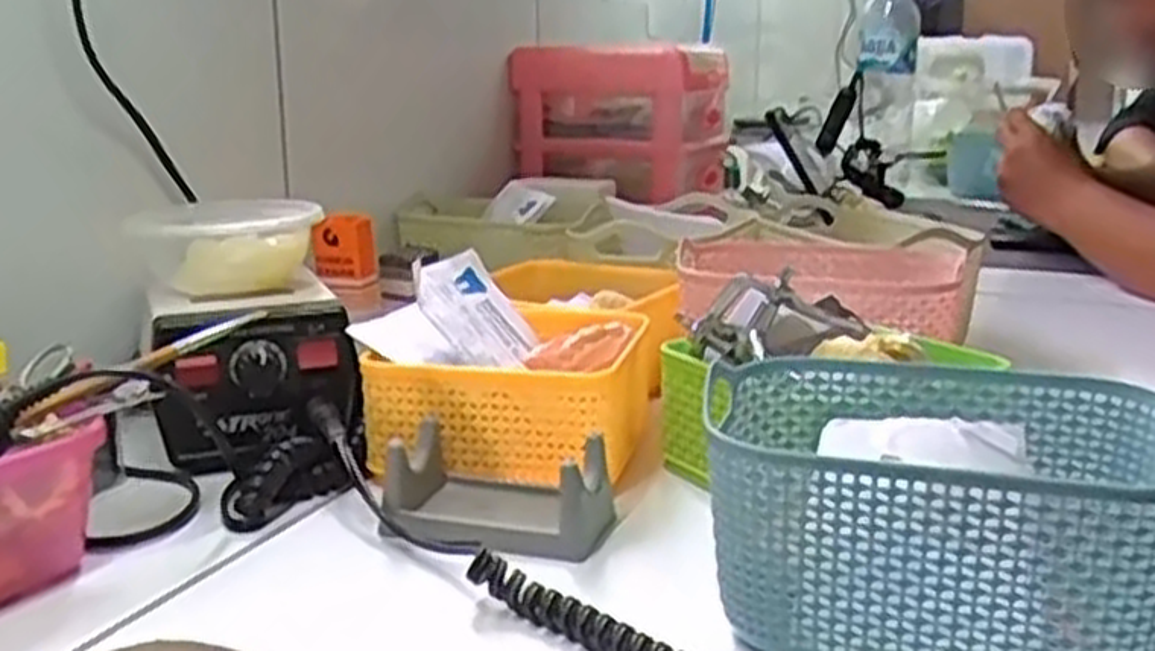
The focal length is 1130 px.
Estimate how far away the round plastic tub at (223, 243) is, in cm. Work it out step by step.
Opposite edges: (124, 233), (325, 213)
True size ≈ 11.3 cm
Apparent size = sqrt((325 - 124)^2 + (233 - 213)^2) = 202 px
Distance = focal length * true size / apparent size = 1130 * 11.3 / 202 = 63.2 cm
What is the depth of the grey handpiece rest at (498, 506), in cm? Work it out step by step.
Opposite edges: (383, 482), (615, 508)
True size ≈ 10.6 cm
Apparent size = sqrt((615 - 383)^2 + (508 - 482)^2) = 233 px
Distance = focal length * true size / apparent size = 1130 * 10.6 / 233 = 51.4 cm
